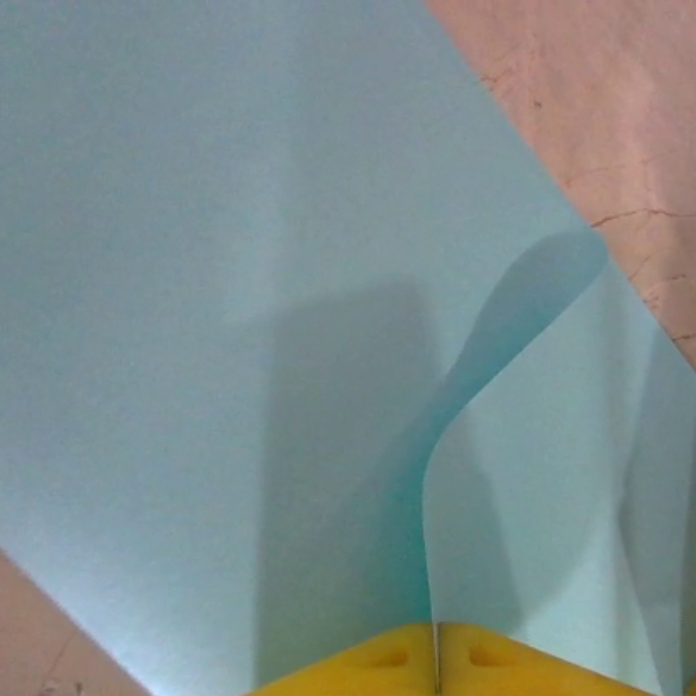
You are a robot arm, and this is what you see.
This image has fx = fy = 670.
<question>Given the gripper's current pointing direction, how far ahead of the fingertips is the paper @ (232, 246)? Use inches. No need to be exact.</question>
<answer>1</answer>
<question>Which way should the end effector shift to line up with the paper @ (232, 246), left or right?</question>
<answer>left</answer>
